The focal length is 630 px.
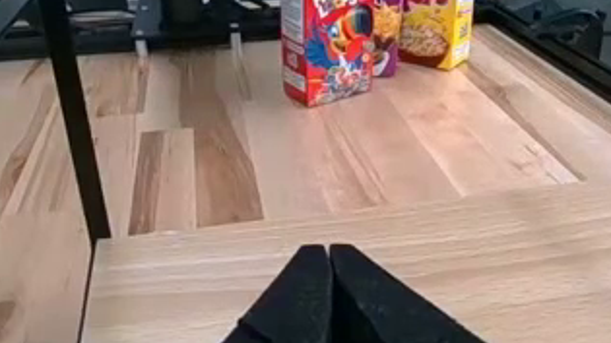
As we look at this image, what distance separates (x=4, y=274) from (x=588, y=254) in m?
0.321

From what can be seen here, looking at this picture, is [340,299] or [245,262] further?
[245,262]

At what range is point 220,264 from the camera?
30.4 centimetres

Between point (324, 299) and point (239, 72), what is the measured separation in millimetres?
586

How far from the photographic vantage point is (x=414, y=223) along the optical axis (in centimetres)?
33.2

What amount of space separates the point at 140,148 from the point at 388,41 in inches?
10.42

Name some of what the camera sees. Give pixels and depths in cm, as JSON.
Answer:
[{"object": "red box", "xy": [328, 26], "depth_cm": 55.4}]

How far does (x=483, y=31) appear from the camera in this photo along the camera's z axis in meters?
0.756

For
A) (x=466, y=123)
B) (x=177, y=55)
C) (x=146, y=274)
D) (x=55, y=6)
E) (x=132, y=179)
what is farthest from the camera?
(x=177, y=55)

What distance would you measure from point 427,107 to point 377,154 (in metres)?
0.102

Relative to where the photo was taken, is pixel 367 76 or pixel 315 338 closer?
pixel 315 338

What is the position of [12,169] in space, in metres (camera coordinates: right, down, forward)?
(-0.228, -0.001, 0.478)

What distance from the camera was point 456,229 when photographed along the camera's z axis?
0.327 m

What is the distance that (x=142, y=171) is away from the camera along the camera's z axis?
473mm

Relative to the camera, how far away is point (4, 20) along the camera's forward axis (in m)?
0.185

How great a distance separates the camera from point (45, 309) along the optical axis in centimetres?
34.3

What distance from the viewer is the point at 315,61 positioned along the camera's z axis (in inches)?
21.95

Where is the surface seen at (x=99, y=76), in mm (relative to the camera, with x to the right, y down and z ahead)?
(-217, -100, 653)
